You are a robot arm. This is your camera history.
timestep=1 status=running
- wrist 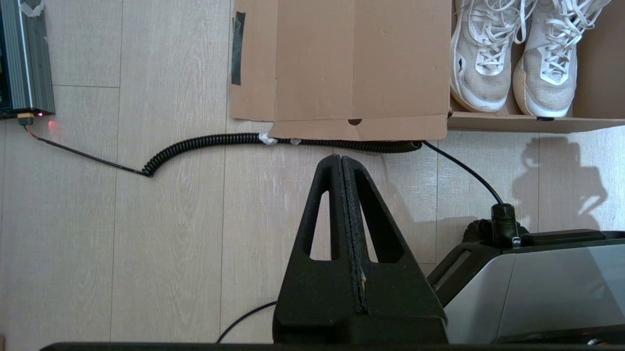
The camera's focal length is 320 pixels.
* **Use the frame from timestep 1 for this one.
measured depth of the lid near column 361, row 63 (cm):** 56.1
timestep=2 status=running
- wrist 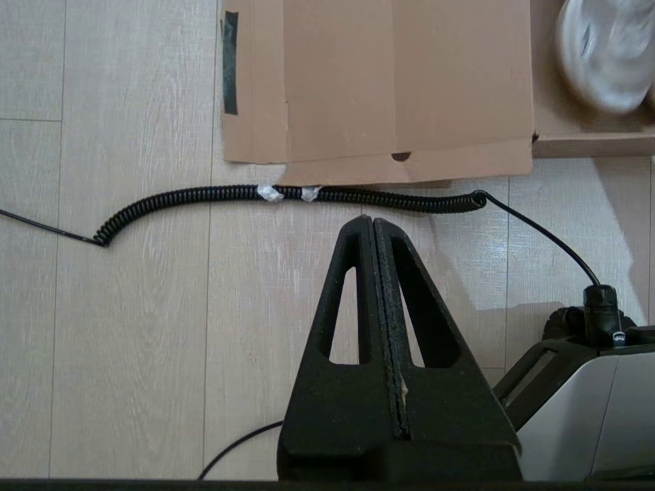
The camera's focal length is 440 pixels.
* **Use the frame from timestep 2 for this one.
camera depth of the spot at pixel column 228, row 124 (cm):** 61.5
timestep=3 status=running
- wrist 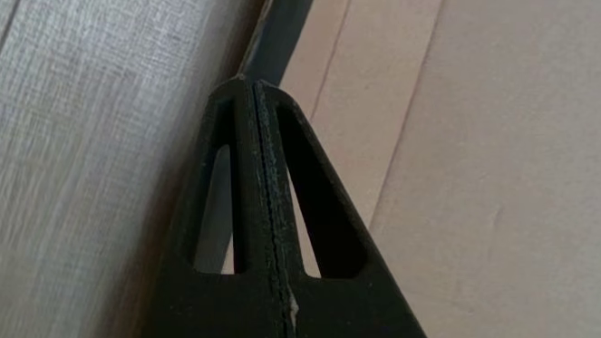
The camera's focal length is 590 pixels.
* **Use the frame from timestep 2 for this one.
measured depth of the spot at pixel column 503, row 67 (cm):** 50.6
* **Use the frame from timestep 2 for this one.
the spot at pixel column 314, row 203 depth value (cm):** 61.7
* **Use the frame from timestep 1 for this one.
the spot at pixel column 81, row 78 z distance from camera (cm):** 61.1
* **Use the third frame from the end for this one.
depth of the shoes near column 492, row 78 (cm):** 56.6
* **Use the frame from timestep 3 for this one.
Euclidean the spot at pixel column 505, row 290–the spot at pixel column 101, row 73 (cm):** 15.5
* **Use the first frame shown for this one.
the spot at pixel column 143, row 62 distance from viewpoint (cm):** 61.2
